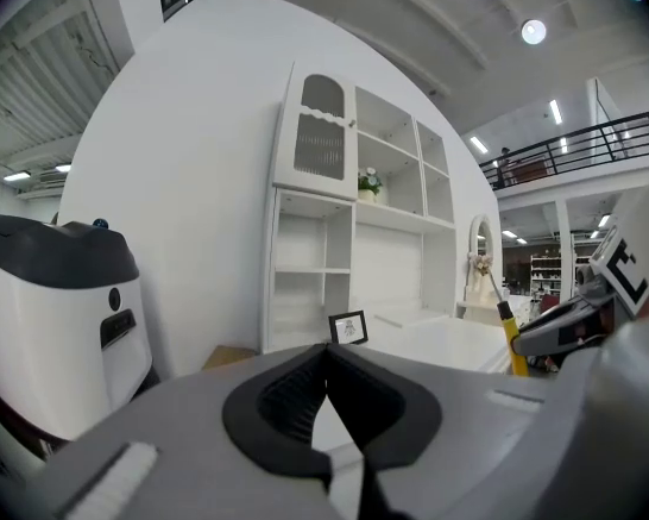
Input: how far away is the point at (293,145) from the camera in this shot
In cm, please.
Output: 51.7 cm
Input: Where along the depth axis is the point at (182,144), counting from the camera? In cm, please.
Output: 58.7 cm
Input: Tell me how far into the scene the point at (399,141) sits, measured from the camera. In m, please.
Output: 0.895 m
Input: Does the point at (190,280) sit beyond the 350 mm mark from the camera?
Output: yes
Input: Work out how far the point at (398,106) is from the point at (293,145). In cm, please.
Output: 73.6 cm
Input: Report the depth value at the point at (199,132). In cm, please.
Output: 61.1 cm
